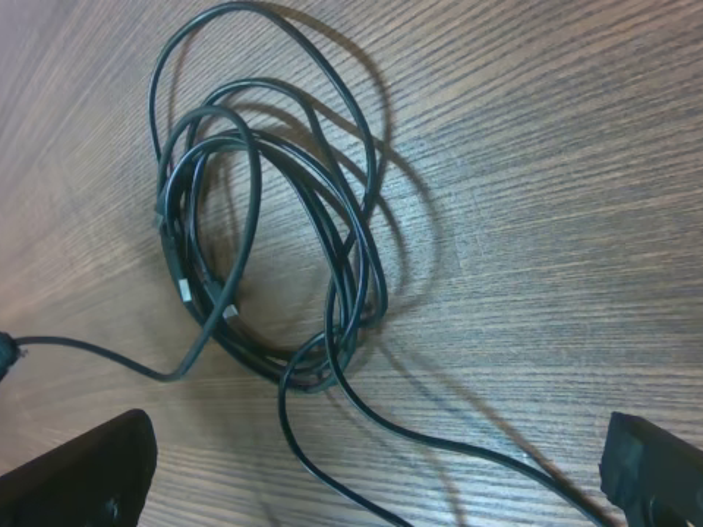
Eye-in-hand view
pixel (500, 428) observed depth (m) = 0.16
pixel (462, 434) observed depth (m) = 0.17
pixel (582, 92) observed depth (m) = 0.12
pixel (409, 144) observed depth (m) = 0.16
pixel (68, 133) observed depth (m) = 0.33
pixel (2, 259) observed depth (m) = 0.48
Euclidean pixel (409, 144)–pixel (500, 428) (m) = 0.10
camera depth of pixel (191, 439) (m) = 0.31
